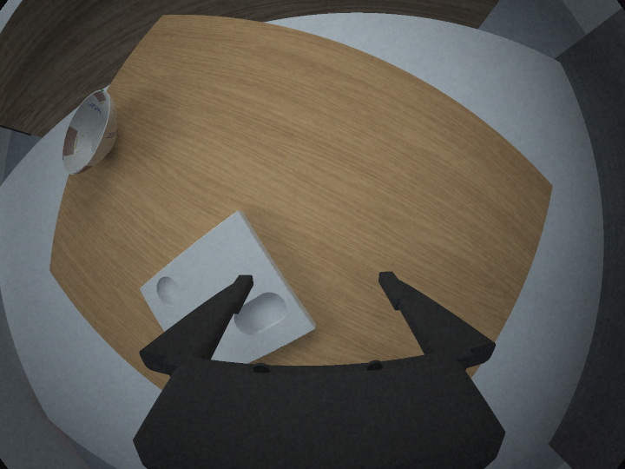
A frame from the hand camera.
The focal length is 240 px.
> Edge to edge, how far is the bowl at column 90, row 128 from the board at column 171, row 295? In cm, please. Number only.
13.7
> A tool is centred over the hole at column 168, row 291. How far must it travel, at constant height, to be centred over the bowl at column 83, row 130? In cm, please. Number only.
20.3
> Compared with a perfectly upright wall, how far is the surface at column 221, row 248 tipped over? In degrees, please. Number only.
90
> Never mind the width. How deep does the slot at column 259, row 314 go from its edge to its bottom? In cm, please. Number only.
0.8
